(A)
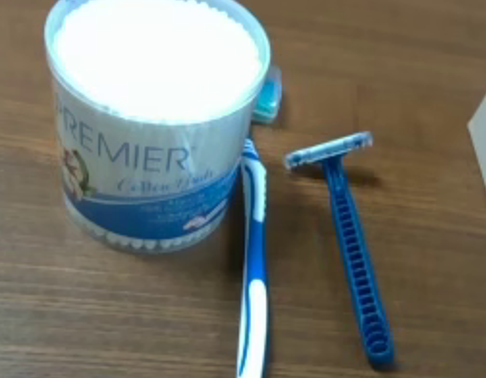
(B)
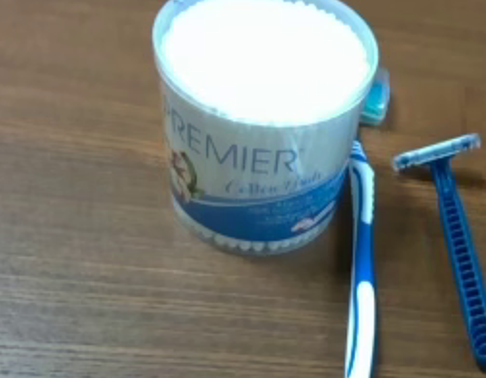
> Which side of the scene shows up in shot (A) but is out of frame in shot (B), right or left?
right
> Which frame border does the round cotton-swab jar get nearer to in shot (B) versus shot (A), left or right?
right
